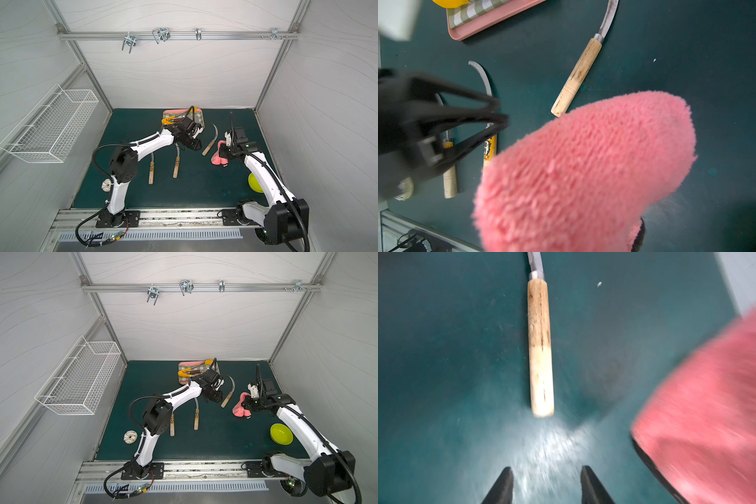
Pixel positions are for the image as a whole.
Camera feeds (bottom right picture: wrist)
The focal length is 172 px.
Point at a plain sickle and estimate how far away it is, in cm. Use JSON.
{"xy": [539, 344], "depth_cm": 16.4}
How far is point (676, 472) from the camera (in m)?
0.112
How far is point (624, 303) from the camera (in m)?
0.231
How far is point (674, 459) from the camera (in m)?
0.112
